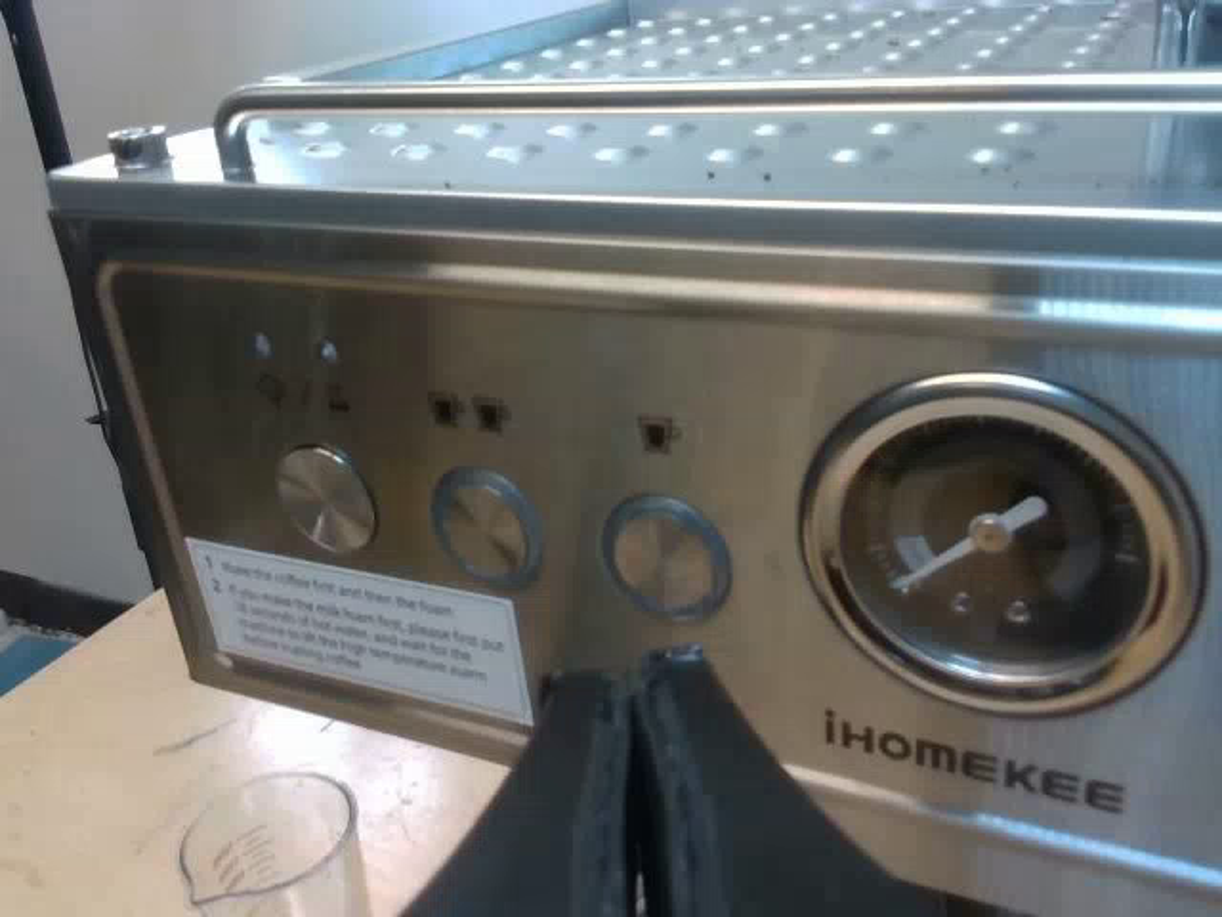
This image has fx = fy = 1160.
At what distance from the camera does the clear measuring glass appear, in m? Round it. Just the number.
0.38
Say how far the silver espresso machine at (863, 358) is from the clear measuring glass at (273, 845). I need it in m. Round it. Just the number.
0.31
